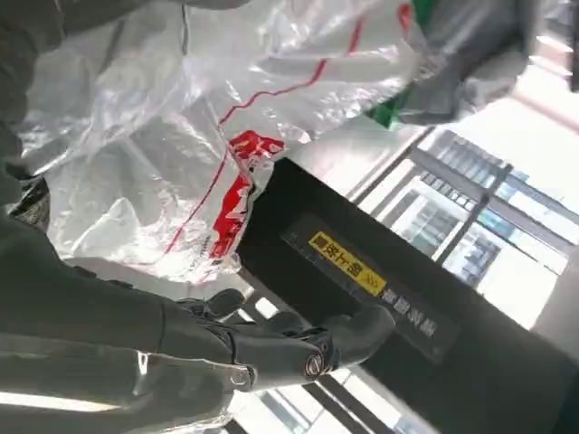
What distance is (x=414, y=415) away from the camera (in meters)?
0.336

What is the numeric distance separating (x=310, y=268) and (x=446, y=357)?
0.505 ft

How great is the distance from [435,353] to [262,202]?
243 mm

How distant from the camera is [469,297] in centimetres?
39.1

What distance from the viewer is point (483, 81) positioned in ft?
1.230

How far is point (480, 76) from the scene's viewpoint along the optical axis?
37.6 centimetres

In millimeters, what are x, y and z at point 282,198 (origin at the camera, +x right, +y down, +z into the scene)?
(-8, -22, 465)

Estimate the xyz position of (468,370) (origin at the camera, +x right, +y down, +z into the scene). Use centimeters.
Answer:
(16.2, 14.0, 35.2)

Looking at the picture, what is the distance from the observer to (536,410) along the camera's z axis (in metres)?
0.332

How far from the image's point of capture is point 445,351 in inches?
14.24

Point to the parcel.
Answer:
[179, 136]

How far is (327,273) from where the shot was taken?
16.14 inches

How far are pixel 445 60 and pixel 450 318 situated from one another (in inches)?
10.15

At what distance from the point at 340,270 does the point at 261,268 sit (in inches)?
3.31

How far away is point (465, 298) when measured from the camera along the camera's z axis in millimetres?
390
